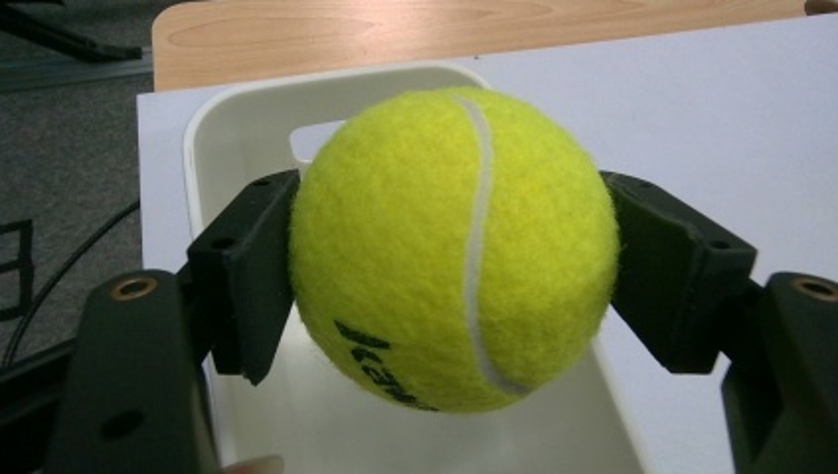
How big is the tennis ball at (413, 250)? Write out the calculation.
Physical size: about 5.5 cm
Endpoints: (291, 250), (617, 250)
Apparent size = 617 - 291 = 326 px
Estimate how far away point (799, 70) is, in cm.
31.3
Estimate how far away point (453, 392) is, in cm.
6.7
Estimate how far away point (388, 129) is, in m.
0.065
